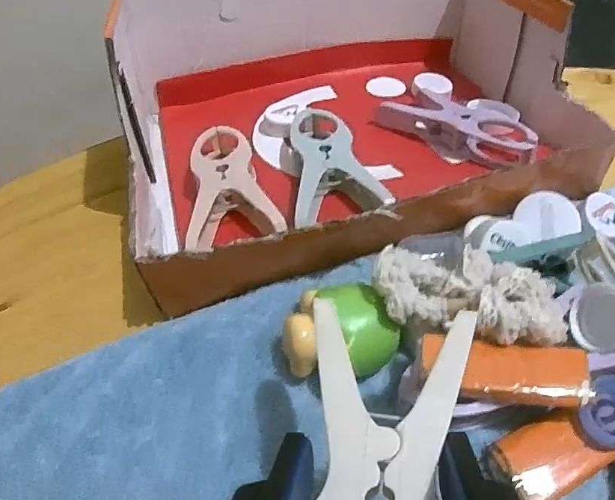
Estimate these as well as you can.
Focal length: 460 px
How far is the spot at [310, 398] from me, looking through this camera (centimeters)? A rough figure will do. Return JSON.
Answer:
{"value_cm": 18}
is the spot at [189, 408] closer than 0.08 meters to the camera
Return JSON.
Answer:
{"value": false}
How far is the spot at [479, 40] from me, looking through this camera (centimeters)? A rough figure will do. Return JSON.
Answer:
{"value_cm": 34}
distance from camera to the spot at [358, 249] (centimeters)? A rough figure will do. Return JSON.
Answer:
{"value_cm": 22}
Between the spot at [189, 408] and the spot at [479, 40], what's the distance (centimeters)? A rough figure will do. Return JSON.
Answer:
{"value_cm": 35}
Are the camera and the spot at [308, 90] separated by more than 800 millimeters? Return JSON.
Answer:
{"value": false}
